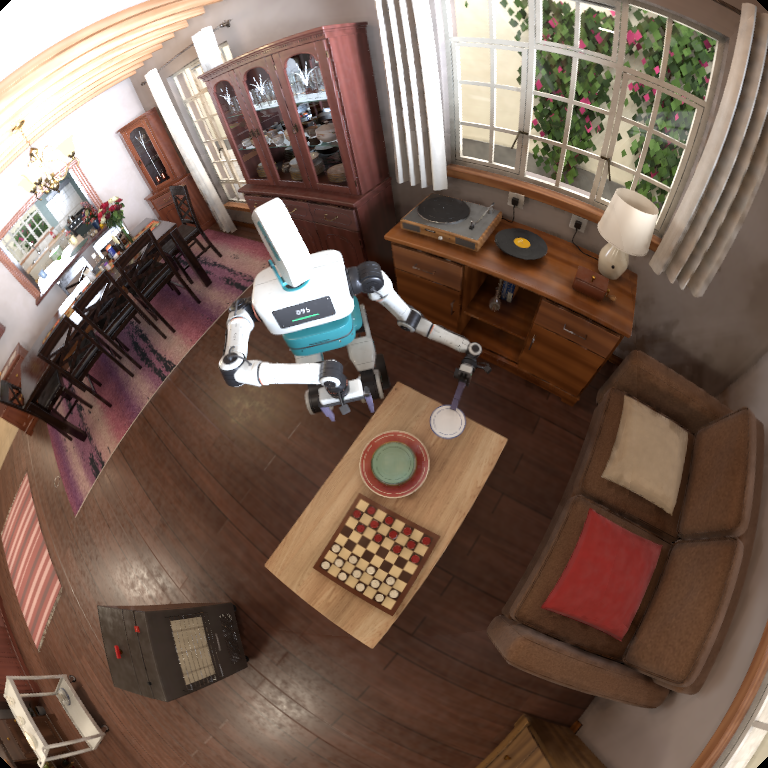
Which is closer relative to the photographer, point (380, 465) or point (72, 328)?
point (380, 465)

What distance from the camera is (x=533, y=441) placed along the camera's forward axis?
1649 mm

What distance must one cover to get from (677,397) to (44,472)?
516.9 centimetres

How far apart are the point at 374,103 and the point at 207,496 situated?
2.48m

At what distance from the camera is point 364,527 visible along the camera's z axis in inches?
44.99

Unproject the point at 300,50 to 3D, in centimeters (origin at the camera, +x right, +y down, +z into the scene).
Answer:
(-39.0, -155.9, 88.9)

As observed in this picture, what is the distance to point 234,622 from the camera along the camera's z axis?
1270 mm

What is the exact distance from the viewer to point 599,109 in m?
0.79

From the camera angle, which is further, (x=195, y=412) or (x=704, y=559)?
(x=195, y=412)

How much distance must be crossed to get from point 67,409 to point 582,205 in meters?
4.72

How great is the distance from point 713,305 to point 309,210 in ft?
7.97

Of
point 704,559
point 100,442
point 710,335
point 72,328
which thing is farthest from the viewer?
point 100,442

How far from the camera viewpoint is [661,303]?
1.25 metres

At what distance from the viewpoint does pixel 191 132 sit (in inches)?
85.81

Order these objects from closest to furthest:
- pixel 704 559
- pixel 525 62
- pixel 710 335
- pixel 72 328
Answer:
1. pixel 704 559
2. pixel 525 62
3. pixel 710 335
4. pixel 72 328

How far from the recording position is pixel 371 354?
1.49 m

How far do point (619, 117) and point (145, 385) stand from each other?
11.709ft

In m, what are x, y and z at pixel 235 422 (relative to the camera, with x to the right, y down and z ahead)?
(-0.977, 0.253, 1.960)

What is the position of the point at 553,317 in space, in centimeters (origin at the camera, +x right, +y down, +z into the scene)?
(76.9, -30.2, 130.5)

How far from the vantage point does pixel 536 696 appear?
3.119 feet

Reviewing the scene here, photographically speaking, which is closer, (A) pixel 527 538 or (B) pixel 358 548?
(B) pixel 358 548

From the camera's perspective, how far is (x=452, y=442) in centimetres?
128.2

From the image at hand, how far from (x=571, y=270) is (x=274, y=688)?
2632 millimetres
